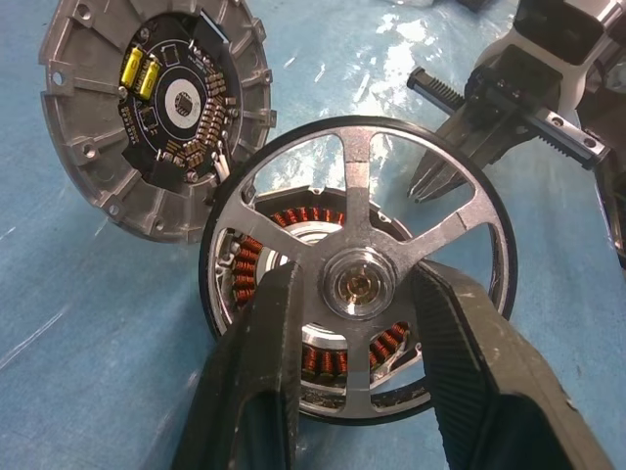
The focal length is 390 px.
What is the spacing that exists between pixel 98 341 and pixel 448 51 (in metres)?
0.408

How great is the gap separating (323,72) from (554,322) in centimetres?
24.0

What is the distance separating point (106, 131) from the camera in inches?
4.16

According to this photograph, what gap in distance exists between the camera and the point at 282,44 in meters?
0.310

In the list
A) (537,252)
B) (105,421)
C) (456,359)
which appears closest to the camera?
(456,359)

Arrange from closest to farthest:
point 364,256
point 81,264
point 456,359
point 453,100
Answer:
point 456,359, point 364,256, point 81,264, point 453,100

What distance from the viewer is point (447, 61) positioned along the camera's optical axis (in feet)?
1.259

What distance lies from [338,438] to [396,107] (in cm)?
25.0

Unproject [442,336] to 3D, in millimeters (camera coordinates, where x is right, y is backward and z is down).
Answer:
(24, -73, 19)

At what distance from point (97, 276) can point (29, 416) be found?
0.055 meters

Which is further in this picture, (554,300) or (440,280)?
(554,300)

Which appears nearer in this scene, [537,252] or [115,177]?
[115,177]

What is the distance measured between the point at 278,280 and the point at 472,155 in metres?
0.165

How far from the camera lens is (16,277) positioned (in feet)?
0.495

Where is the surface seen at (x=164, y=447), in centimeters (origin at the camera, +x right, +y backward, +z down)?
(-5.3, -13.4, 7.4)

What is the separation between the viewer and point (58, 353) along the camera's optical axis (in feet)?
0.462

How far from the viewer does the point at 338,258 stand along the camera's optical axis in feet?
0.310

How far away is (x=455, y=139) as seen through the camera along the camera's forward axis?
0.693 feet

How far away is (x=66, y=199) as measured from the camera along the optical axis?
176 millimetres

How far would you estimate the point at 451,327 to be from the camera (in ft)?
0.228

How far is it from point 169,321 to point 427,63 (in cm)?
33.7

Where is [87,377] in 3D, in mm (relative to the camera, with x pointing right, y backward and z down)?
(-84, -139, 51)

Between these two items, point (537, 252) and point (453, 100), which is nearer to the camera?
point (453, 100)
